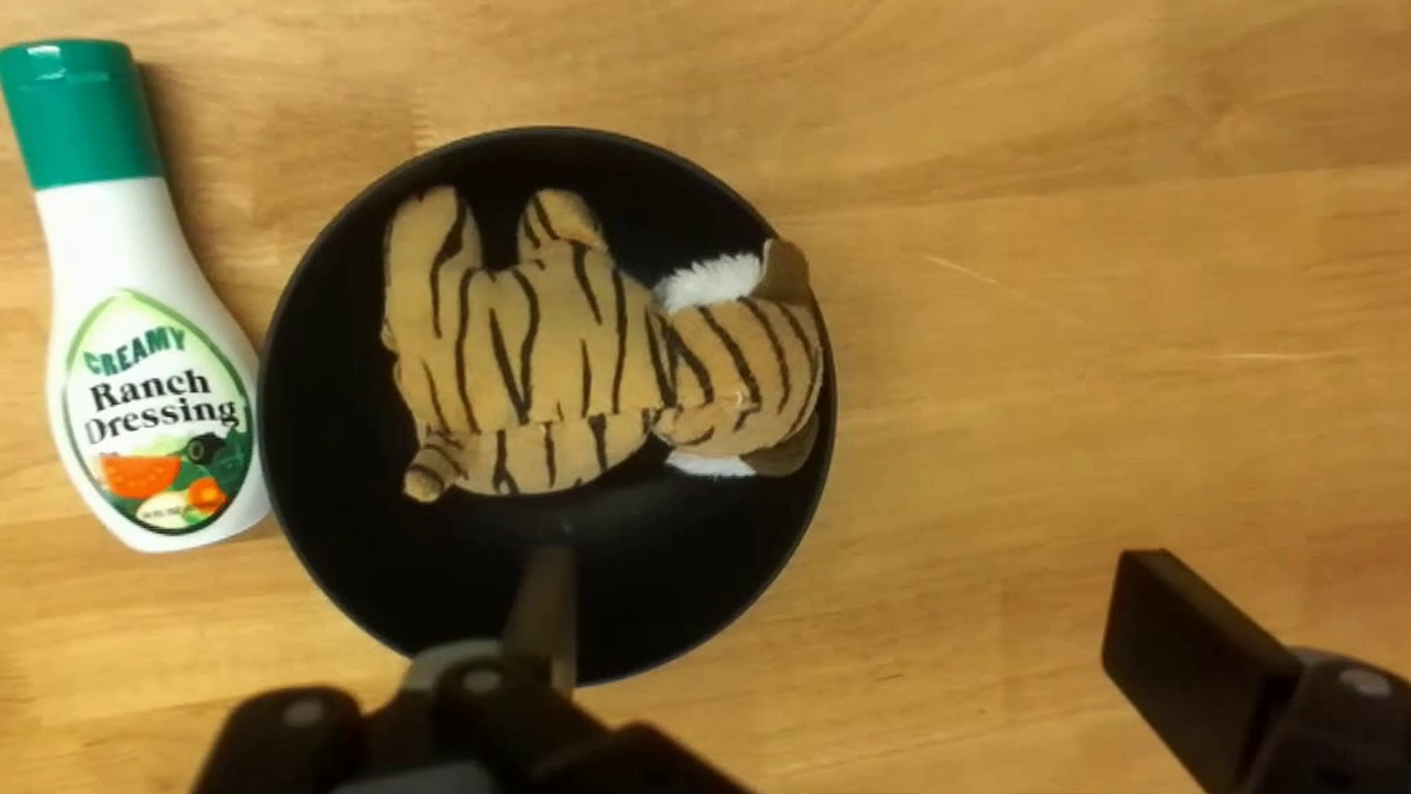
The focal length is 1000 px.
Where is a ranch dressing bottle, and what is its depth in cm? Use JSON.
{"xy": [147, 375], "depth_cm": 29.1}
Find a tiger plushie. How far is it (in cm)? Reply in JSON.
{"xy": [539, 350], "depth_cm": 26.0}
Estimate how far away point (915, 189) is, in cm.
36.0
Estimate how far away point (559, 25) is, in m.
0.32
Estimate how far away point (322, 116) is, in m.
0.32
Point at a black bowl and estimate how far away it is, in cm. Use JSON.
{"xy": [649, 606], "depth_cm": 34.9}
